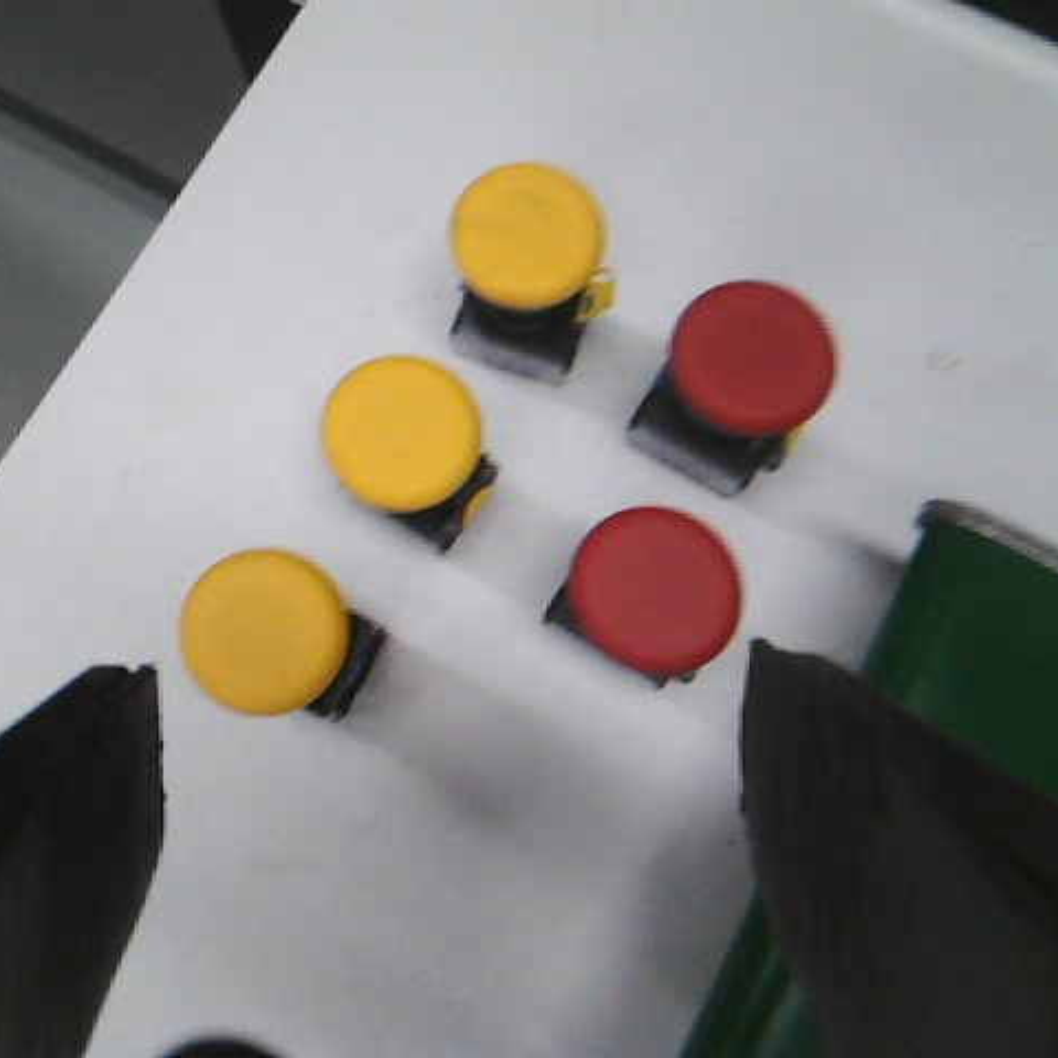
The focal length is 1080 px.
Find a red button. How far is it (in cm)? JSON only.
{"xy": [750, 347], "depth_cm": 25.0}
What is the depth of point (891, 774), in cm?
9.0
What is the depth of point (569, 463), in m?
0.32
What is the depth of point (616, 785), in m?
0.30
